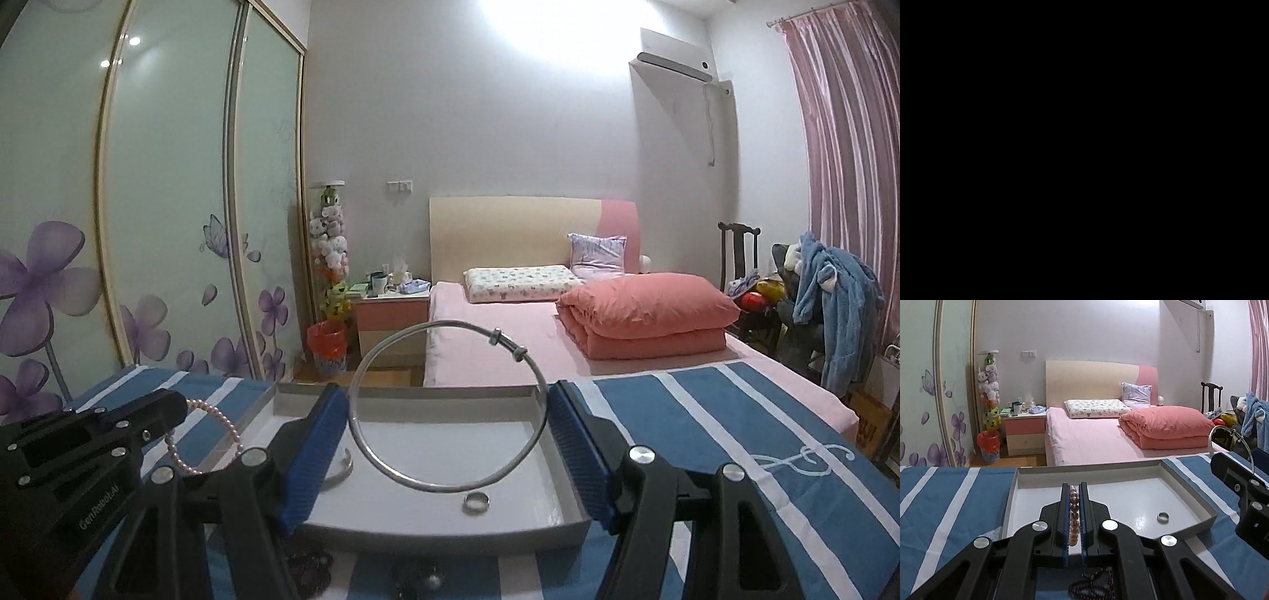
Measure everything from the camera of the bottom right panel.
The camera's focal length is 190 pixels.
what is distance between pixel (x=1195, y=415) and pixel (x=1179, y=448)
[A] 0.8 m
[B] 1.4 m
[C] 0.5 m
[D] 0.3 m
D
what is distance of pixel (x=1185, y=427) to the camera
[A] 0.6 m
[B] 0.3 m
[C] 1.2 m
C
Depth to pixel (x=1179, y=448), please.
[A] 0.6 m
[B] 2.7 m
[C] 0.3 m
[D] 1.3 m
D
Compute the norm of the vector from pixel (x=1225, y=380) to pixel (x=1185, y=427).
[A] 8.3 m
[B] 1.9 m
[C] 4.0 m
B
